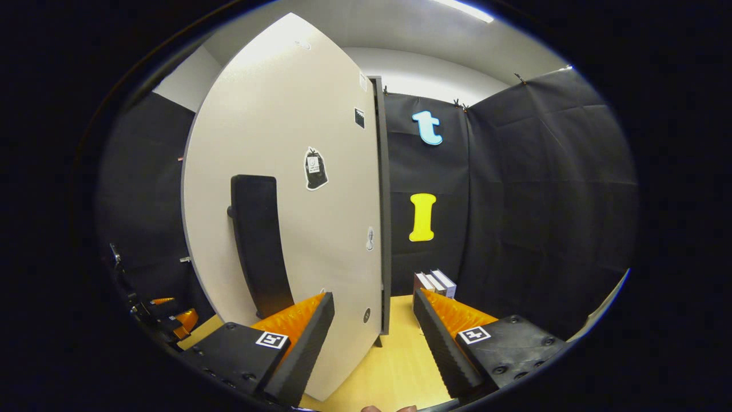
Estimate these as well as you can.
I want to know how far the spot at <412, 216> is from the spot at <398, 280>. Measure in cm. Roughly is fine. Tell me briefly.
47 cm or so.

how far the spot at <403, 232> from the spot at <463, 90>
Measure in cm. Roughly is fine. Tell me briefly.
Around 142 cm.

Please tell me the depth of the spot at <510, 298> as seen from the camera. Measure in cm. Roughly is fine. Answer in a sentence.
The camera is 69 cm from the spot at <510, 298>.

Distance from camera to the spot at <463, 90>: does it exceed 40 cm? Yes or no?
Yes.

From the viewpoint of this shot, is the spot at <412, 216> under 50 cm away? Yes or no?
No.

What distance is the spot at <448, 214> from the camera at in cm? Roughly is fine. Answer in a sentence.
I'd estimate 109 cm.

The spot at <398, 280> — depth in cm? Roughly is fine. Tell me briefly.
108 cm or so.

